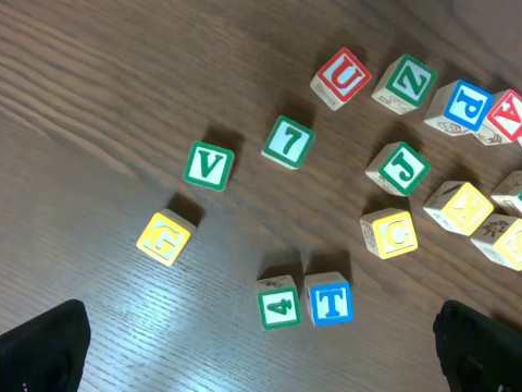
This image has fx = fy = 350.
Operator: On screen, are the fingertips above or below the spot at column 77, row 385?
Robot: Above.
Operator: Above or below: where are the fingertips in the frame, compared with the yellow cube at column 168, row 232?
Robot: Below.
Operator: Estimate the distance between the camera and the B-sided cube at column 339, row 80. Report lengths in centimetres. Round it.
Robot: ~25 centimetres.
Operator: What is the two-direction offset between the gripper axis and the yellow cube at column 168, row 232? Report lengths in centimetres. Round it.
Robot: 7 centimetres to the left, then 6 centimetres down.
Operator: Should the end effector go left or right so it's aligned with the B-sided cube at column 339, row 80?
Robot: Right.
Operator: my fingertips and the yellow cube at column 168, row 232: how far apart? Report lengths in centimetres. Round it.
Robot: ~17 centimetres.
